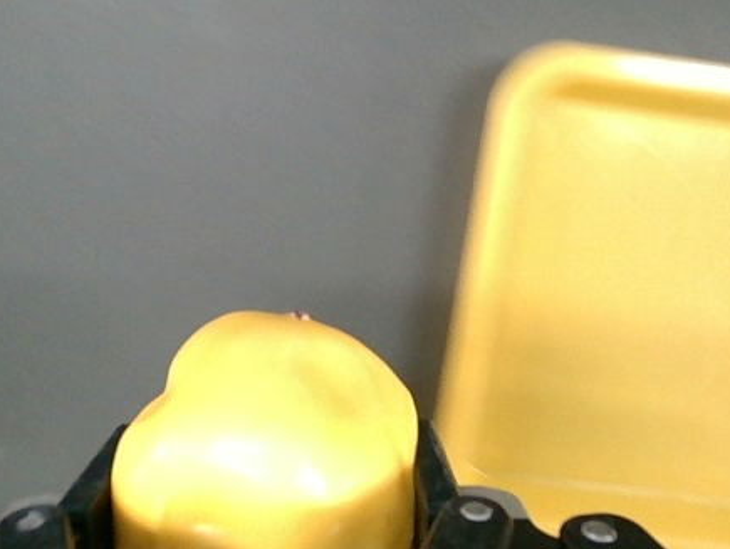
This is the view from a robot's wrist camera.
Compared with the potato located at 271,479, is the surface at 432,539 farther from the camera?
no
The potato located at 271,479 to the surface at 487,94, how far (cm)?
approximately 26.5 cm
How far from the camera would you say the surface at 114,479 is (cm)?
approximately 13.0 cm
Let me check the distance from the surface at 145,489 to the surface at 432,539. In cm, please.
approximately 5.8 cm
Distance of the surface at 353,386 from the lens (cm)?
approximately 14.6 cm
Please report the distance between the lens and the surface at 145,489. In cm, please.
approximately 13.0 cm
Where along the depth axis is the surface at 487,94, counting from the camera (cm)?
approximately 34.4 cm
